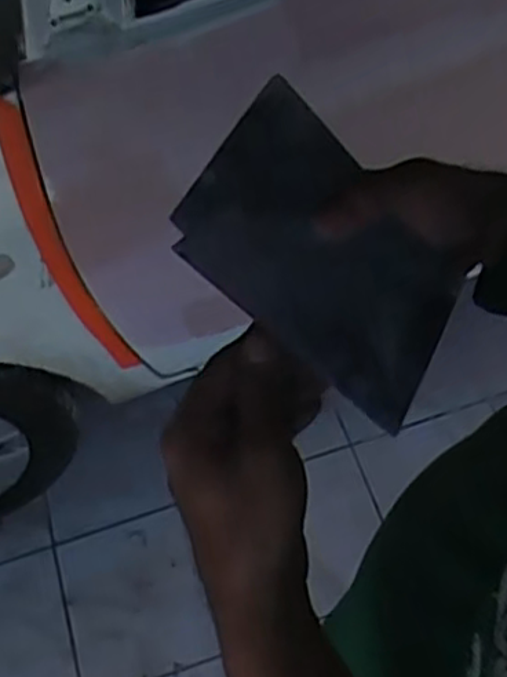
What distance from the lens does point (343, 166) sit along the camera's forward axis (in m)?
0.42

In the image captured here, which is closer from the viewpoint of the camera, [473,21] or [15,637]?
[473,21]

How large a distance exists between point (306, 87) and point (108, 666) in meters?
1.03

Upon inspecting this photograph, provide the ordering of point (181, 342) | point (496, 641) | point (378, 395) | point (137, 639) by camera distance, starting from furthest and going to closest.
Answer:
point (137, 639) > point (181, 342) > point (378, 395) > point (496, 641)

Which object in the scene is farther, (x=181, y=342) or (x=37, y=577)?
(x=37, y=577)

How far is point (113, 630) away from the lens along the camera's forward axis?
1.48 metres

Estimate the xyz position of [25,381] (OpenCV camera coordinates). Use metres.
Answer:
(-0.346, 0.065, 1.278)

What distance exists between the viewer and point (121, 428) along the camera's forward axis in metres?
1.56

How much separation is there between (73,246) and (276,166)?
69.5 cm

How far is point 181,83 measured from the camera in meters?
0.93

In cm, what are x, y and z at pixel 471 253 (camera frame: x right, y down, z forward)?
(12.1, -4.7, 45.0)

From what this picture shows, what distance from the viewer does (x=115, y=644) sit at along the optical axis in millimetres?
1470

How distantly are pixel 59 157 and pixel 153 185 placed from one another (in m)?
0.14

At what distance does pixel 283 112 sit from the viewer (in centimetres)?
41.0

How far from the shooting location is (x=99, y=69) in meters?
0.85

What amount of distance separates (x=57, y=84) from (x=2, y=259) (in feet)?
0.87

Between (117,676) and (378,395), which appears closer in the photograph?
(378,395)

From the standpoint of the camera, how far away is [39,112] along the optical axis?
0.88 m

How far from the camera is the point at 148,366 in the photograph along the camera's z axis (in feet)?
4.32

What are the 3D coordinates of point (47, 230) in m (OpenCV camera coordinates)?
(-0.249, -0.130, 1.020)

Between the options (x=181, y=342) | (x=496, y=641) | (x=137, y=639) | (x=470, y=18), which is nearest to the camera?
(x=496, y=641)

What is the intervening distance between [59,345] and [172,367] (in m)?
0.21

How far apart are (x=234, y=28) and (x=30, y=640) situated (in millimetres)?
1117
